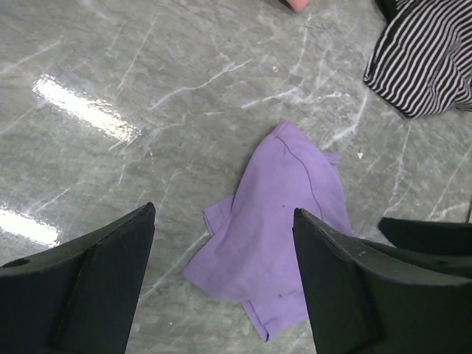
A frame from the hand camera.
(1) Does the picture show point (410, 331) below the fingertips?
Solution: Yes.
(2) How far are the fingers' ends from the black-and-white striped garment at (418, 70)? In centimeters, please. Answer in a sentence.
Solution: It measures 43.1cm.
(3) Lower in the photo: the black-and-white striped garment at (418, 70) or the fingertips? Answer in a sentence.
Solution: The fingertips are lower in the photo.
